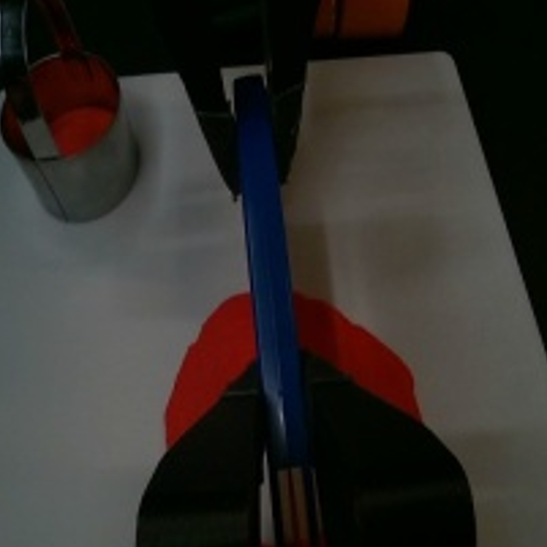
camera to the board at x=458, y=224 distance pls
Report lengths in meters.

approx. 0.22 m

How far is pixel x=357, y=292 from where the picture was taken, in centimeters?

approx. 20 cm

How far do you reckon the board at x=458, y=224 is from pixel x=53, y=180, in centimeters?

approx. 20 cm

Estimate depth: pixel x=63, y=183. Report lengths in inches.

approx. 8 in

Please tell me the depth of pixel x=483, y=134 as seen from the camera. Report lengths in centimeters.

approx. 24 cm

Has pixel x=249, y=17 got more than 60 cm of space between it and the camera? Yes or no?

no

